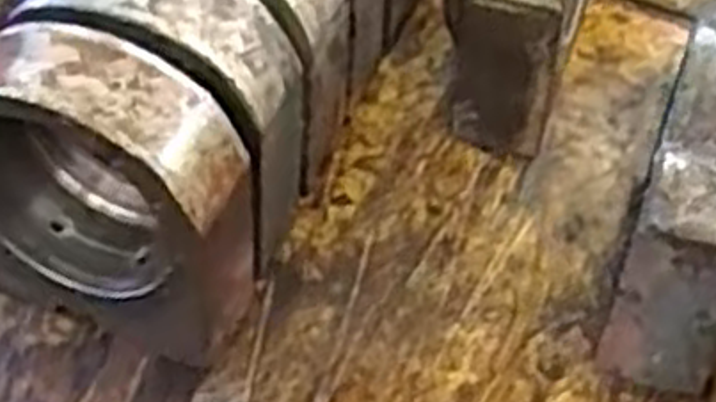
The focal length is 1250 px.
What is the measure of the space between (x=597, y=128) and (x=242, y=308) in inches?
14.21

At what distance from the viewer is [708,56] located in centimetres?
82.0

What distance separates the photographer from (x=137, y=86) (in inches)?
31.20

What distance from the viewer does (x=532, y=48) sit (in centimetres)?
98.5

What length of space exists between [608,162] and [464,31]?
169 millimetres

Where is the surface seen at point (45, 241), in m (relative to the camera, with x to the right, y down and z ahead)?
(-0.227, 0.029, 0.898)

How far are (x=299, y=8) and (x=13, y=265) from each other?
11.20 inches

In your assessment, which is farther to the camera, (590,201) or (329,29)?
(590,201)

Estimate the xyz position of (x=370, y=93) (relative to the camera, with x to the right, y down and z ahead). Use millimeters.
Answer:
(11, -96, 1111)

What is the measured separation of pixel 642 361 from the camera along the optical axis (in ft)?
2.92

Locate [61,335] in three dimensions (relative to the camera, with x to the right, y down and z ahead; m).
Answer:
(-0.223, 0.101, 0.929)

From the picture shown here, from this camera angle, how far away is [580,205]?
1.03 m

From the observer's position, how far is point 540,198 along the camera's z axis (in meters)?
1.03

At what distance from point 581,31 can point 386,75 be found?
7.33 inches

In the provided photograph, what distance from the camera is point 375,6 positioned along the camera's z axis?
1024 mm

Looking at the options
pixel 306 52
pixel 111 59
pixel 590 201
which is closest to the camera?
pixel 111 59

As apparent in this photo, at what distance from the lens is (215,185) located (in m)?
0.81

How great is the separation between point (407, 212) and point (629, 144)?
21.0 cm

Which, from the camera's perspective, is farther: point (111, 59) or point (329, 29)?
point (329, 29)

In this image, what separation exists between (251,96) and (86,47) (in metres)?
0.12

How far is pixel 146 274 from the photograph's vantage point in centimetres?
90.3

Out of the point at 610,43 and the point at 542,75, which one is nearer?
the point at 542,75

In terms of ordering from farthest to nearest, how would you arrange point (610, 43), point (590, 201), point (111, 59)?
point (610, 43)
point (590, 201)
point (111, 59)
